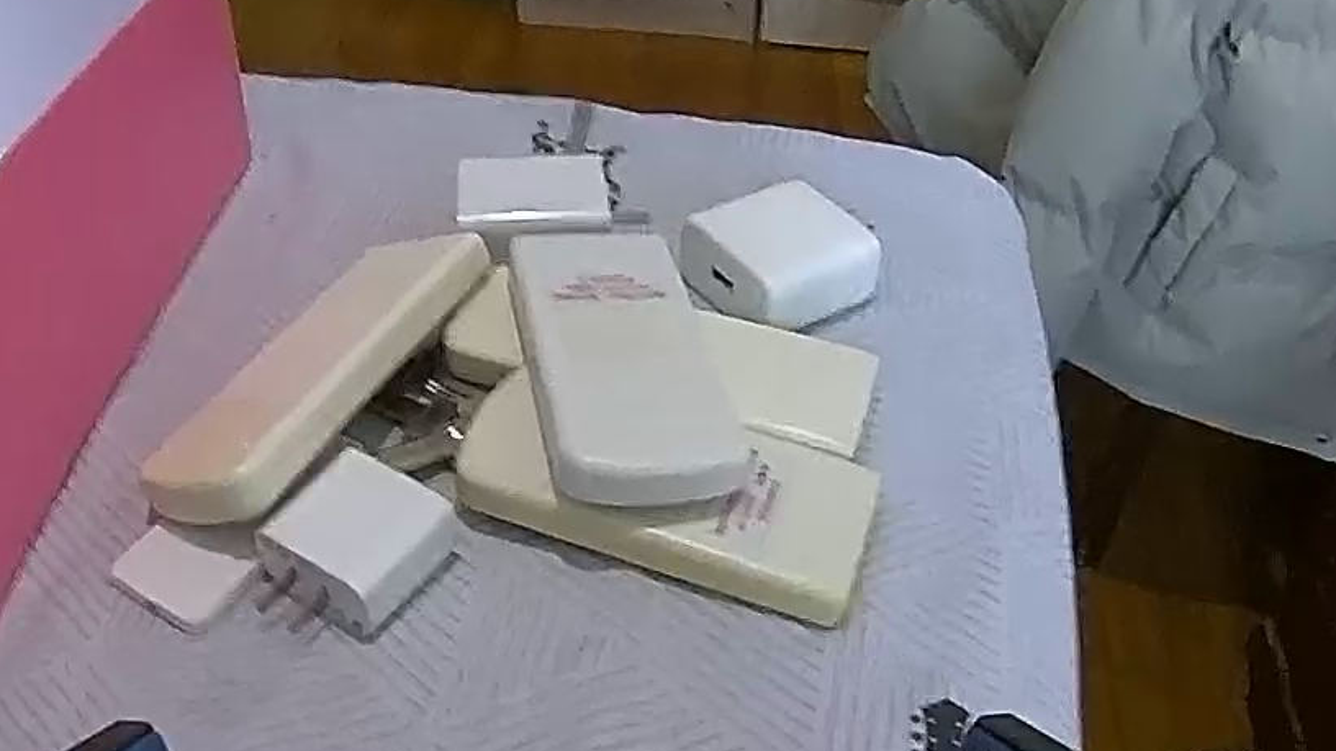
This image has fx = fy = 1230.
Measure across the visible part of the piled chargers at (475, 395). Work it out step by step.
Real size ≈ 21.3 cm
Opposite edges: (212, 402), (875, 386)
Size in pixels = √((875 − 212)² + (402 − 386)²) = 663 px
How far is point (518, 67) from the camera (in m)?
2.126
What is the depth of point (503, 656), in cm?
33.5
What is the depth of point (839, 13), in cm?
211.9
